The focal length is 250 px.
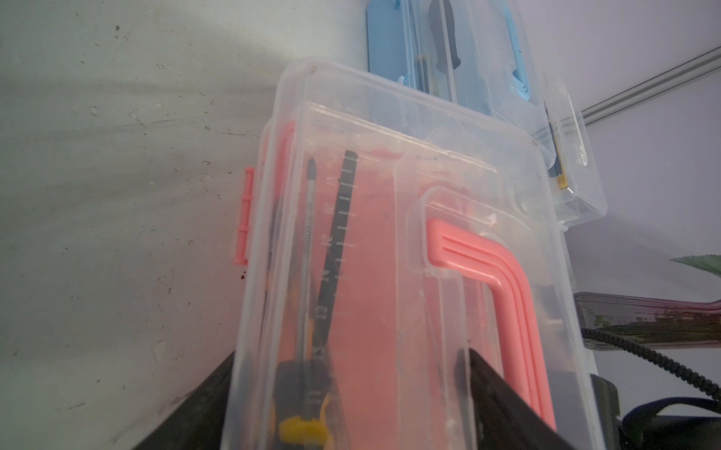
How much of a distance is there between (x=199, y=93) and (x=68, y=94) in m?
0.067

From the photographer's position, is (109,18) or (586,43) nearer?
(109,18)

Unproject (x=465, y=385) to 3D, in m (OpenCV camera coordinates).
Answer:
(0.036, 0.050, 0.082)

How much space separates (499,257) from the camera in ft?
0.311

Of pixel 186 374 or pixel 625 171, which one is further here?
pixel 625 171

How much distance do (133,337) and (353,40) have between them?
1.046ft

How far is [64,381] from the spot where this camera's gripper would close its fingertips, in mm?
145

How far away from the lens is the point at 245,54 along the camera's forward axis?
21.0 cm

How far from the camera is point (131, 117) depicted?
158mm

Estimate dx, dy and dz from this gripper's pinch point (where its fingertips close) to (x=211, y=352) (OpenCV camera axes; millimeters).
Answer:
(-90, 25, 61)

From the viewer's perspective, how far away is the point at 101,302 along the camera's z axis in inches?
5.29

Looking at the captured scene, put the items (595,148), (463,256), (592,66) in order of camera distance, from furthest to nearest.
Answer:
(595,148) > (592,66) > (463,256)

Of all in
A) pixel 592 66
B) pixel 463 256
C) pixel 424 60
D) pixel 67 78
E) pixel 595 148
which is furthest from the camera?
pixel 595 148

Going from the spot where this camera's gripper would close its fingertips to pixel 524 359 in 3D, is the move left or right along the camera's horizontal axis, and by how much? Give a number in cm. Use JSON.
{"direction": "right", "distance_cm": 6.2}

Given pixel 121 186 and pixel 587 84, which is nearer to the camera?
pixel 121 186

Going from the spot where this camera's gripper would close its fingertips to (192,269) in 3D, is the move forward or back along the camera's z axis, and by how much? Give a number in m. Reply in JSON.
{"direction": "forward", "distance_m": 0.065}

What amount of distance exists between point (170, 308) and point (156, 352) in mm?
23

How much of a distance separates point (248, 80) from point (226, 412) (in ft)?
0.709

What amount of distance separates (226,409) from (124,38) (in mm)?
218

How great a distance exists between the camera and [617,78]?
1.922ft

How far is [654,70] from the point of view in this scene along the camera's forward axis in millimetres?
561

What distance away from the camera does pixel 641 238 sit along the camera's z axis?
0.566m

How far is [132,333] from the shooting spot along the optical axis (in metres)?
0.138

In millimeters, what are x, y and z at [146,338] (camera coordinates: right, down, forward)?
(-117, 61, 141)

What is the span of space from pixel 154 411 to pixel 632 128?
3.111ft

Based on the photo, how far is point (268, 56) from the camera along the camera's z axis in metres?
0.223

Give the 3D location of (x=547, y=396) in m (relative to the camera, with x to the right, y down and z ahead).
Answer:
(0.071, 0.061, 0.093)
